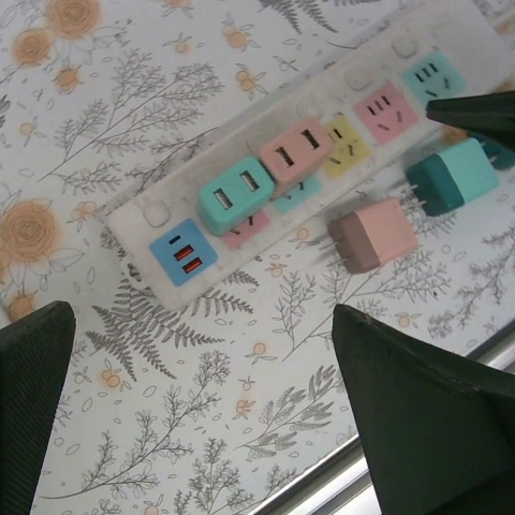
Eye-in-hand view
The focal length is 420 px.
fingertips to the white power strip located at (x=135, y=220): 0.142 meters.
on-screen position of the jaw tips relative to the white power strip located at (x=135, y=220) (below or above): Below.
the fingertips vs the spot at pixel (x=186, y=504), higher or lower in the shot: Higher.
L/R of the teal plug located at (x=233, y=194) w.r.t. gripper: Right.
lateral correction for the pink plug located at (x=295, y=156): Right.
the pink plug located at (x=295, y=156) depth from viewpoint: 0.236 meters.
